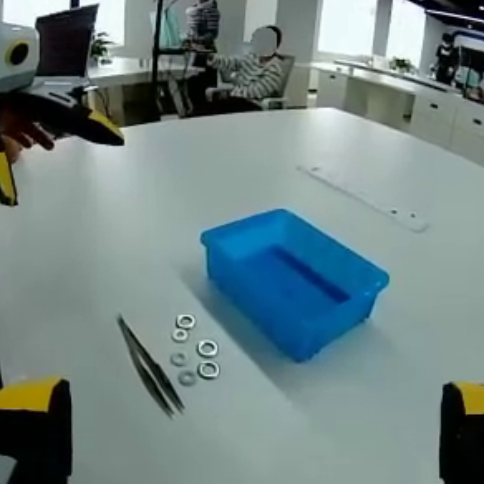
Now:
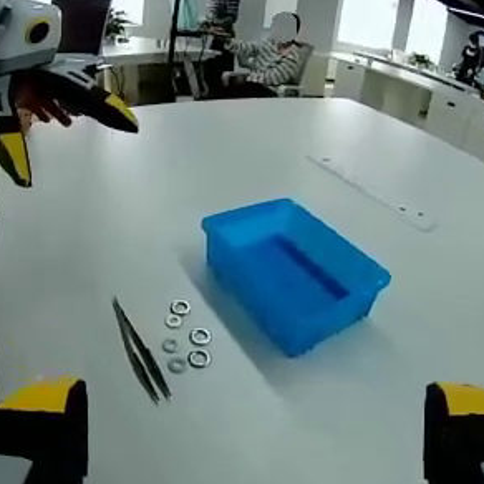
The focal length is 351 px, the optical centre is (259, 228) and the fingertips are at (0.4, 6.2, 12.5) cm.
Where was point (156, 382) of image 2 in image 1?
[168, 395]
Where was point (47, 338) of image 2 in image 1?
[53, 359]
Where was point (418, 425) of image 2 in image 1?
[433, 424]
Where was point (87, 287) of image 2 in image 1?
[86, 306]
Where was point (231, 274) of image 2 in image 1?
[233, 286]
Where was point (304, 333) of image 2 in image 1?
[309, 339]
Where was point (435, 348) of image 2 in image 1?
[437, 346]
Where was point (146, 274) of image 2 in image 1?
[146, 290]
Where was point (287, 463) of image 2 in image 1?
[303, 465]
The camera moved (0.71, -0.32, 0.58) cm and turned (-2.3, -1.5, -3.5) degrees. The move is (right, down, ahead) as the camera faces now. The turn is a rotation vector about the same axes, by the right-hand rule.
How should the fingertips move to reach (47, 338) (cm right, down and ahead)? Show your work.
Same point in image 1: (53, 359)
Lens distortion: large, but it mostly cancels out here
Corrected for the turn = (53, 359) rotated by (2.3, 1.5, 3.5) degrees = (61, 329)
Parallax in x = 61 - 47 = 14 px
Pixels from centre = 61 - 259 = -198 px
Depth = (focal length * move right - pixels from centre * move ahead) / parallax = (351 * 0.71 - (-198) * 0.58) / 14 = (249.21 - (-114.84)) / 14 = 364.05 / 14 = 26.0 cm
Right of the camera: about -19.0 cm
Down from the camera: about 9.9 cm
From the fingertips = (right, down, depth) - fingertips = (-19.0, 9.9, 26.0) - (0.4, 6.2, 12.5) = (-19.4, 3.7, 13.5) cm
Between the fingers? no
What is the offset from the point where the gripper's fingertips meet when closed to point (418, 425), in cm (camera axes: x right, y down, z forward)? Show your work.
Same point in image 1: (433, 424)
Lens distortion: too large to triangulate
Estimated depth: about 23.6 cm
Right of the camera: about 13.2 cm
Down from the camera: about 16.3 cm
From the fingertips = (right, down, depth) - fingertips = (13.2, 16.3, 23.6) - (0.4, 6.2, 12.5) = (12.8, 10.1, 11.1) cm
Between the fingers? no
